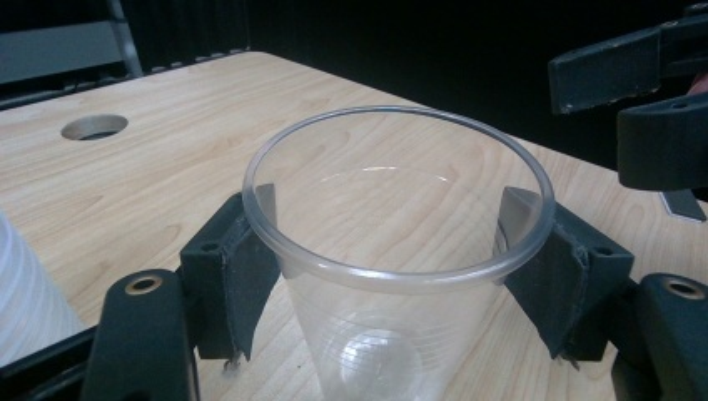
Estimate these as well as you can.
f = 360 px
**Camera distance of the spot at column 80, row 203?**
That's 23.4 centimeters.

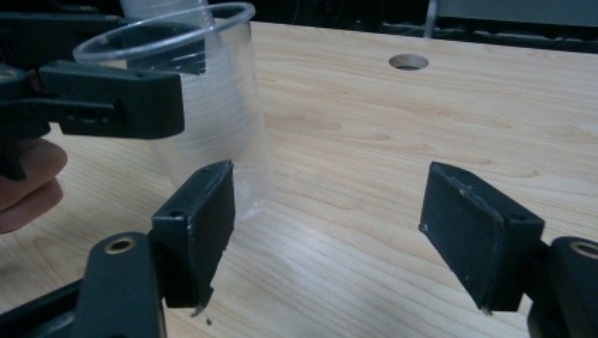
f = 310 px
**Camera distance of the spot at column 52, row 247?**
That's 22.8 centimeters.

